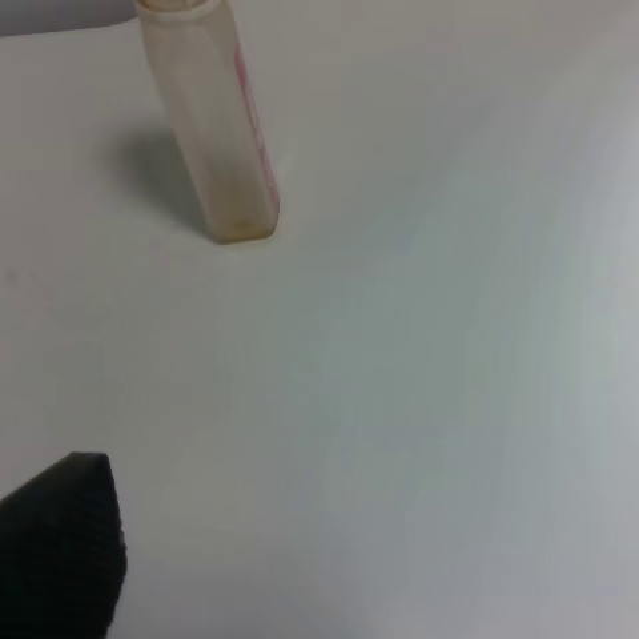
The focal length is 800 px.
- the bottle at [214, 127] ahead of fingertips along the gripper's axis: 30.4 centimeters
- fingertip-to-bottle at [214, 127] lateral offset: Left by 10.6 centimeters
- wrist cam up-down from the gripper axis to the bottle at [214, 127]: Up by 1.2 centimeters
